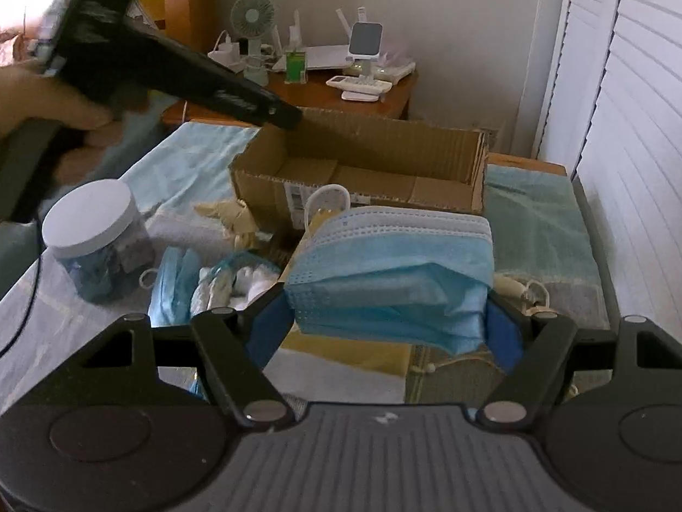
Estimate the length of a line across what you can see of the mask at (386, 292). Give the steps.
Real size ≈ 4.8 cm
Endpoints: (380, 339), (399, 208)
Size in the image = √((399 - 380)² + (339 - 208)²) = 132 px
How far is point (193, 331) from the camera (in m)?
0.082
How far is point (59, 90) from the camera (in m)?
0.139
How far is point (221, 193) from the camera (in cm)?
44.0
